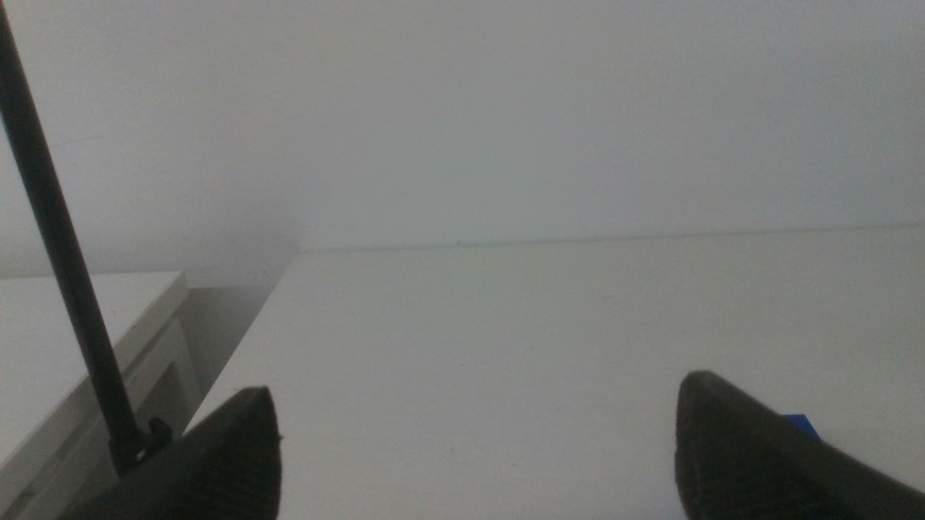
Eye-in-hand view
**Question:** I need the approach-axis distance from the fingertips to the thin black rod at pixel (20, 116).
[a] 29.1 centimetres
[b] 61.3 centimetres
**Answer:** [a]

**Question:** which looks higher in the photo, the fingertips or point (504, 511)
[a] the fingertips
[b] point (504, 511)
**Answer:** [a]

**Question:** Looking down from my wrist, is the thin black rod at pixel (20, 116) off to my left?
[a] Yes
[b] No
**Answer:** [a]

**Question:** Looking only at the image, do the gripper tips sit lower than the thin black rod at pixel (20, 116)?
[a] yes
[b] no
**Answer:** [a]

